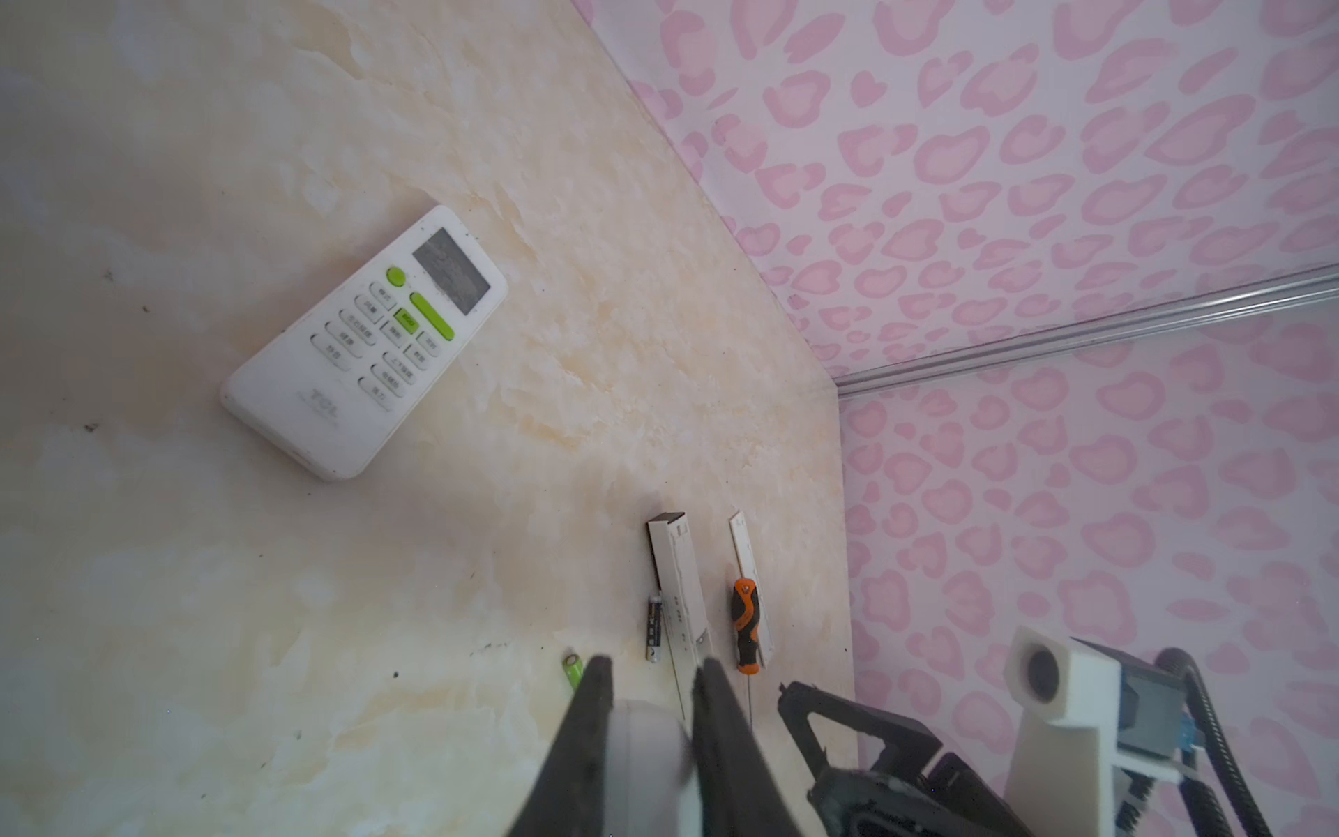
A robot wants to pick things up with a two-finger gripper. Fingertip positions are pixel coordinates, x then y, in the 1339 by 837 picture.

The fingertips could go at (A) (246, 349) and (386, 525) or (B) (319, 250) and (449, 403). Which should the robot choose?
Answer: B

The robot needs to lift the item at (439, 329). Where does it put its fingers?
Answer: [[319, 262], [448, 391]]

